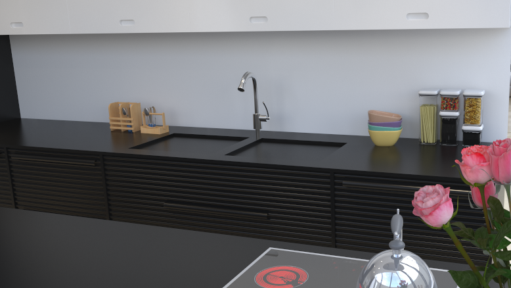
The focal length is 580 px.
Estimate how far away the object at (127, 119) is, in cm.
403.5
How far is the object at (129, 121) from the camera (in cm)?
399.3
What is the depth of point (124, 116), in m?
3.969
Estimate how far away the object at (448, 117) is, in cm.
335.5
